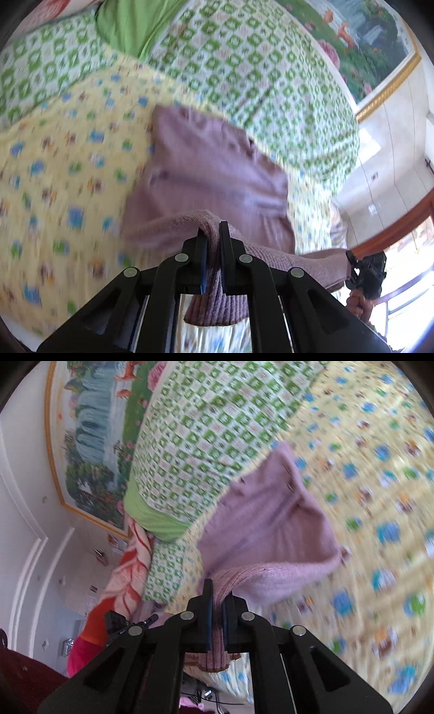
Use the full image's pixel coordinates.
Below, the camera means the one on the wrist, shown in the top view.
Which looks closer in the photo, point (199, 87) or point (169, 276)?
point (169, 276)

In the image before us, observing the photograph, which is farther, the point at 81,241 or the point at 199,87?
the point at 199,87

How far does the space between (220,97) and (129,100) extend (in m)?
0.30

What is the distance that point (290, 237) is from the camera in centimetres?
47.3

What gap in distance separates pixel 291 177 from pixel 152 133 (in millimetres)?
585

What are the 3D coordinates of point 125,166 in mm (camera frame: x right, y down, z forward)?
(-171, -32, 291)

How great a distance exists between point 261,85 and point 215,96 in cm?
16.0

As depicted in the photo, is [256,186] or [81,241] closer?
[81,241]

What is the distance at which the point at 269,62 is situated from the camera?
40.0 cm

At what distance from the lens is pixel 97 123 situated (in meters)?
0.28

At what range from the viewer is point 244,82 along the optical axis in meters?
0.46

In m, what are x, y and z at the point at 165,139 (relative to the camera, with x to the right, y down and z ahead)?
(-0.108, -0.099, 0.363)

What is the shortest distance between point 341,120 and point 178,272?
830mm

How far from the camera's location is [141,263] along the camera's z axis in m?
0.22

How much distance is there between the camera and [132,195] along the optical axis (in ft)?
0.88

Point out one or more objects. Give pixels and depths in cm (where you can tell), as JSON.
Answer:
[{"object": "purple sweater", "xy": [214, 174], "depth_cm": 41.7}, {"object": "bed", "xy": [54, 168]}]

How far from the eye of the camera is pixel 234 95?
50.6cm

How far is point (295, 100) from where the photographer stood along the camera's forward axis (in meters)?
0.50
